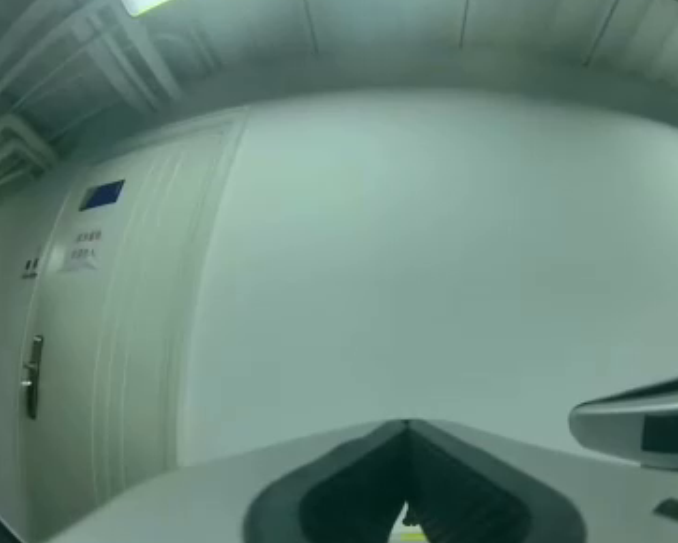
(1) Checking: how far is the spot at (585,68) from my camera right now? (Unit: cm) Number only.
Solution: 85.8
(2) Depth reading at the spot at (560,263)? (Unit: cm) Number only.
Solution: 57.7
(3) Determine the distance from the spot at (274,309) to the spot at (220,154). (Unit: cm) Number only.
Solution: 60.0
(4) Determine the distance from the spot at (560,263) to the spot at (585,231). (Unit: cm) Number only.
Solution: 14.5
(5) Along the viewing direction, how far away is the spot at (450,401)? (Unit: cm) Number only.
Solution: 52.9
